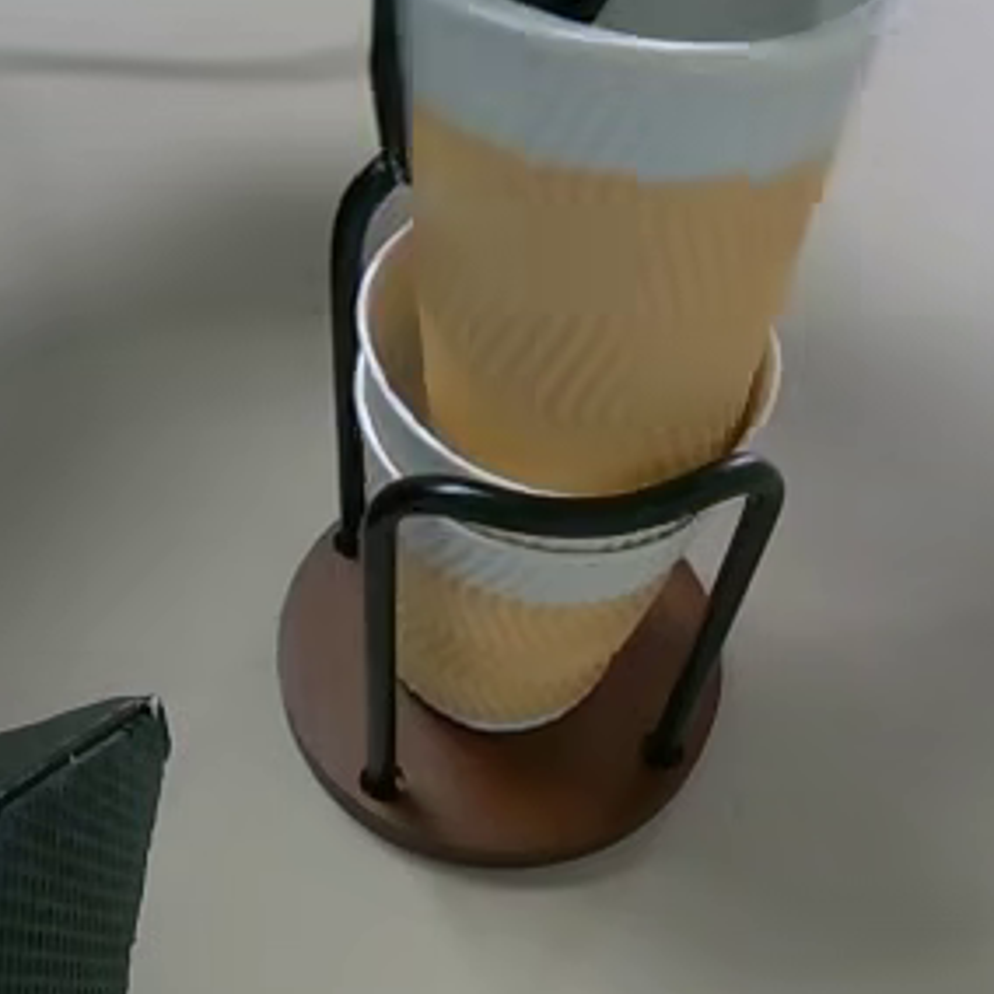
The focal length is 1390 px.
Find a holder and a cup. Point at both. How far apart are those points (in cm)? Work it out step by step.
Holder: pixel (544, 796), depth ≈ 31.3 cm
Cup: pixel (614, 173), depth ≈ 17.8 cm
Offset across the image ≈ 10.0 cm
Depth offset = 31.3 − 17.8 = 13.5 cm
Distance = √(offset across the image² + depth offset²) = √(10.0² + 13.5²) = 16.8 cm
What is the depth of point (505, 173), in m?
0.18
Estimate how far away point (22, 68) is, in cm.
43.7
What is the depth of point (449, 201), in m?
0.20
